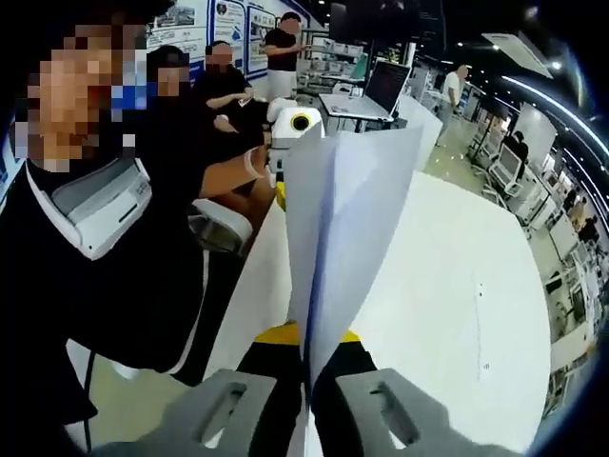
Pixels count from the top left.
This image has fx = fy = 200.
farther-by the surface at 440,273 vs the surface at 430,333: 0.096 m.
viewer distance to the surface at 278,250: 0.427 m.
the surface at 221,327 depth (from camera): 0.308 m.
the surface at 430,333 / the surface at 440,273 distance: 0.163 m.
